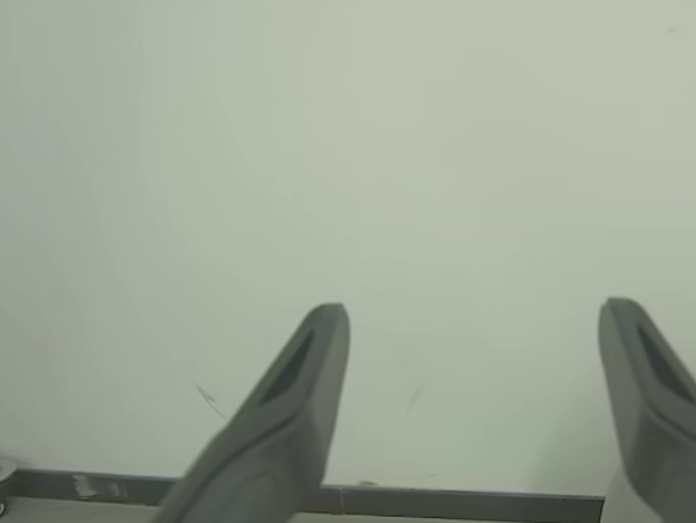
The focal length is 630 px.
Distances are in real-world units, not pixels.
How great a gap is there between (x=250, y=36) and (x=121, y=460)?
23.22 inches

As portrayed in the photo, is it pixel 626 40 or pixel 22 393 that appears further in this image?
pixel 22 393

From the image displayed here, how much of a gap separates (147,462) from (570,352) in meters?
0.595

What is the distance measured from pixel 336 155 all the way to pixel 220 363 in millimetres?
306

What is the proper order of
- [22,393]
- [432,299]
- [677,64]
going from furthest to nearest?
[22,393]
[432,299]
[677,64]

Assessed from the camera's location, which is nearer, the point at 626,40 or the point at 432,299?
the point at 626,40

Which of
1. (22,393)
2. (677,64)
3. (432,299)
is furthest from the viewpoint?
(22,393)

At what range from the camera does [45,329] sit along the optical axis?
85.1 centimetres

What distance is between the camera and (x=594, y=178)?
630 millimetres

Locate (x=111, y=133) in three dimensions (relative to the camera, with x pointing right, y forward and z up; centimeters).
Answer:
(-24.7, 74.1, 13.2)

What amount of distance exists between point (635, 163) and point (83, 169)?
588 millimetres

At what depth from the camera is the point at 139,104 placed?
2.370ft

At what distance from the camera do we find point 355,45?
64.7 cm

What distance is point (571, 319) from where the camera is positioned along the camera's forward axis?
688mm

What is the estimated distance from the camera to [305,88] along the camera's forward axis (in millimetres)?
674

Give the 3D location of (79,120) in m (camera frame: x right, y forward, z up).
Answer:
(-0.280, 0.745, 0.145)

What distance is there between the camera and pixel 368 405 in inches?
31.16

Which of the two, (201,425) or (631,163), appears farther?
(201,425)

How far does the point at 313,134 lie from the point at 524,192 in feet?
0.736

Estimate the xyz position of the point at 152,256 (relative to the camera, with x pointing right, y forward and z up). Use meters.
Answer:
(-0.222, 0.782, 0.003)

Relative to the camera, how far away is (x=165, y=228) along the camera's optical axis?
764 mm

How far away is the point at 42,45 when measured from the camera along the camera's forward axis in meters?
0.727

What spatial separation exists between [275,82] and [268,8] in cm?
6.6
